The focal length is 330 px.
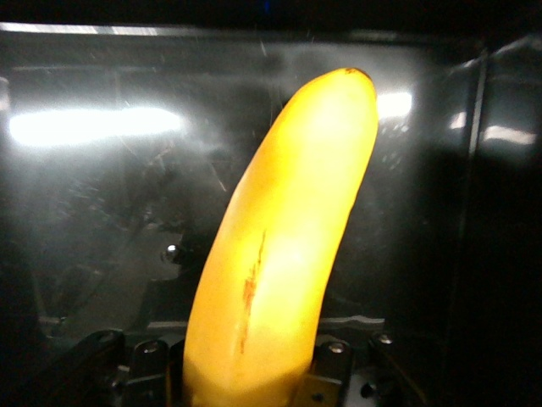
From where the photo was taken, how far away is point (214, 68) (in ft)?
0.52

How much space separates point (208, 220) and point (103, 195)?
0.06 m

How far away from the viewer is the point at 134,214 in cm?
17.0

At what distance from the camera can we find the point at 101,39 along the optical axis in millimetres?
155

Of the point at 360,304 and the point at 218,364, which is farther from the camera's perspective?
the point at 360,304

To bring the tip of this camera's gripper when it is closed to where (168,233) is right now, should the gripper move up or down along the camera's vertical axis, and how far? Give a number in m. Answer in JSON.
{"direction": "up", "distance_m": 0.048}

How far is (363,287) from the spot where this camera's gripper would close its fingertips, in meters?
0.06

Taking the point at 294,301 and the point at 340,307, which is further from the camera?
the point at 340,307

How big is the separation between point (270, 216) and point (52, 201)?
133 millimetres

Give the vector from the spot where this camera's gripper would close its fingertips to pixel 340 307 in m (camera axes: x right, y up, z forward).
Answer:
(0.047, 0.008, 0.014)

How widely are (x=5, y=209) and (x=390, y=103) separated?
20.4 cm

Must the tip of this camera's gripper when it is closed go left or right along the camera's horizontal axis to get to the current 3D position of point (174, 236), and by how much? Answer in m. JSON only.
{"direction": "left", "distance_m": 0.041}

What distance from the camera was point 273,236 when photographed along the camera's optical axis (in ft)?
0.33

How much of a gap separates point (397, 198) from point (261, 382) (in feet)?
0.37

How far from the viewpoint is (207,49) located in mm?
156

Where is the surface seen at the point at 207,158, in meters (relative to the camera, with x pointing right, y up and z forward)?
(-0.033, 0.024, 0.165)

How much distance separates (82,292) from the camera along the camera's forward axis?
17.7 cm

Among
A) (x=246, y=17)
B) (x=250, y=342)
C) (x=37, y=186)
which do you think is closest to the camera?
(x=250, y=342)

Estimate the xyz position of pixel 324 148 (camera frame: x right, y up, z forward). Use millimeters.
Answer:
(17, 19, 107)

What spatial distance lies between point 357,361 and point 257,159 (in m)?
0.08

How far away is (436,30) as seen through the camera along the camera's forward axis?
15.2 cm

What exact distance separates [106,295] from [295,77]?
0.496 ft

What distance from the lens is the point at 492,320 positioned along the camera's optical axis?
15.6cm

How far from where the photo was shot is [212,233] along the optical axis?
0.17 m

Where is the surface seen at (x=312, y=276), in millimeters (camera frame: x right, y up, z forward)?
(12, -22, 103)

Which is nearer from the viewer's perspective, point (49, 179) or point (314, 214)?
point (314, 214)

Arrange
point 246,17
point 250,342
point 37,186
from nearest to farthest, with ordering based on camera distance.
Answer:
point 250,342, point 246,17, point 37,186
